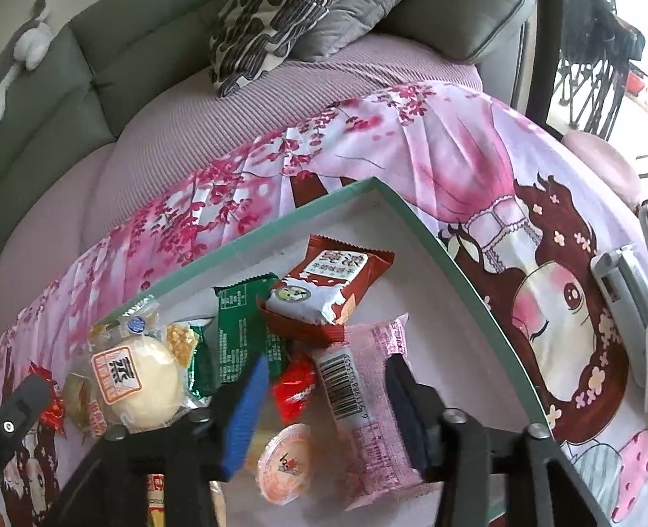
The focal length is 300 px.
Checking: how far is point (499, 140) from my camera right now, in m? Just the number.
0.245
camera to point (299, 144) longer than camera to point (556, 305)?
Yes.
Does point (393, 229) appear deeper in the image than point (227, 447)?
Yes.
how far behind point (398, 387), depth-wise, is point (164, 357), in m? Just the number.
0.051
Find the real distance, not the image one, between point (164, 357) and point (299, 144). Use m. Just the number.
0.254
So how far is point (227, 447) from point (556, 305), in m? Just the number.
0.205
